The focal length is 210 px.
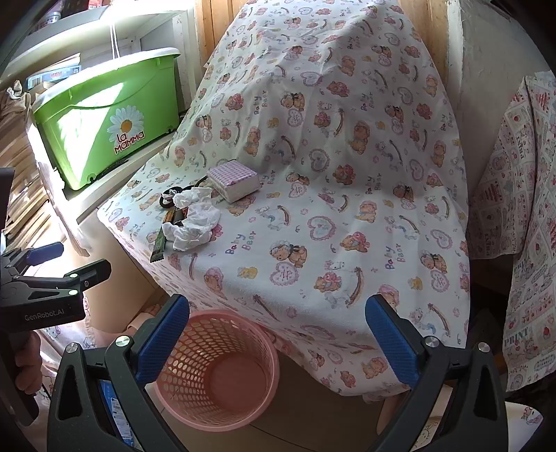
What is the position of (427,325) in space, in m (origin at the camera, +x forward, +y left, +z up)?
(0.142, -0.133, -0.081)

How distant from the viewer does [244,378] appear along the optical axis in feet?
1.52

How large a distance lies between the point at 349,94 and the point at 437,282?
26.9cm

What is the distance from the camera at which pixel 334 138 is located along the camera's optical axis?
275mm

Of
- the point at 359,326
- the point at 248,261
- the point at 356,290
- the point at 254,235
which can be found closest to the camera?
the point at 359,326

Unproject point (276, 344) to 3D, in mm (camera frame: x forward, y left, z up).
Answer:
(387, 3, -220)

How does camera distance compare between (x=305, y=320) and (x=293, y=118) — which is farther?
(x=293, y=118)

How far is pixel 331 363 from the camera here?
0.27 m

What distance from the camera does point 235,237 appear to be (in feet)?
0.77

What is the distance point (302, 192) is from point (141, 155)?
1.445 feet

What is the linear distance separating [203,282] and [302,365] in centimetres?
26.7

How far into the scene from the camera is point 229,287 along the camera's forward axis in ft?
0.64

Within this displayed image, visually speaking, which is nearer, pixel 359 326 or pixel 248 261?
pixel 359 326

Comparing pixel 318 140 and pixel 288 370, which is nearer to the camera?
pixel 318 140

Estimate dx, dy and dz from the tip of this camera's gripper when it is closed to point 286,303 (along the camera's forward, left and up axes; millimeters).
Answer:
(46, -7, -22)

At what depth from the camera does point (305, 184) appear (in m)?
0.29

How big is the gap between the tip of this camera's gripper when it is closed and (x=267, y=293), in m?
0.06

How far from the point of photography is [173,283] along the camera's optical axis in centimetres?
38.5

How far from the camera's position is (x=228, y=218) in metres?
0.26

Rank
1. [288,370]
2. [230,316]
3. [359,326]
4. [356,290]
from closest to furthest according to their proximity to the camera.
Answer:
[359,326] < [356,290] < [230,316] < [288,370]

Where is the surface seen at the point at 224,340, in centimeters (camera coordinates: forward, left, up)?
(45.7, 12.8, -25.4)

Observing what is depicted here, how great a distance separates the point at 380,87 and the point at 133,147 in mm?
586

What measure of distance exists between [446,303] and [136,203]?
1.501 ft

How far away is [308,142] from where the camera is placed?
296 mm

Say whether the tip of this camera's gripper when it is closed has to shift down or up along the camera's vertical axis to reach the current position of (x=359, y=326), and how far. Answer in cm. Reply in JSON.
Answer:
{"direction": "down", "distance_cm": 3.9}

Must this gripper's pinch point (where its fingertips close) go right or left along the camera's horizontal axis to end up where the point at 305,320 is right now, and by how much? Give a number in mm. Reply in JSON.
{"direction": "right", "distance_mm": 23}

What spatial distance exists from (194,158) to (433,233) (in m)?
0.42
